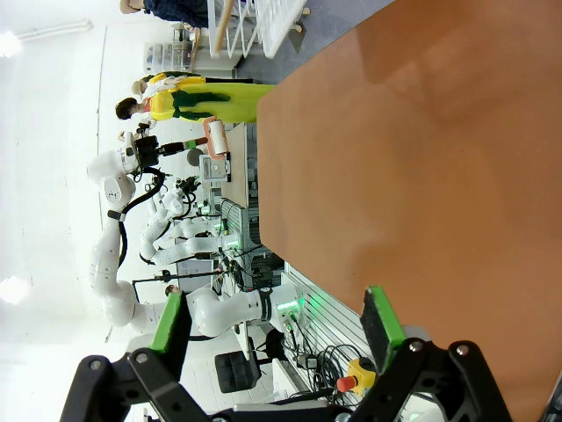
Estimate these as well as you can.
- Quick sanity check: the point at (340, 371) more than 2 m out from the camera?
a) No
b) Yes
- a
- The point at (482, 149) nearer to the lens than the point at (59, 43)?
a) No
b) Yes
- b
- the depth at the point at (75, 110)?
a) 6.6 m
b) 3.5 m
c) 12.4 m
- b
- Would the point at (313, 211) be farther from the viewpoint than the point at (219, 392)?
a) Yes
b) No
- b
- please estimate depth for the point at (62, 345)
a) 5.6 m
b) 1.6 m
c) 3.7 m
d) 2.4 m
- c
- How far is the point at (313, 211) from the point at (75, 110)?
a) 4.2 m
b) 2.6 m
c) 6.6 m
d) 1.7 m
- a
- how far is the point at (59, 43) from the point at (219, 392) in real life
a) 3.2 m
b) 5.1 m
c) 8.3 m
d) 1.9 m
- b
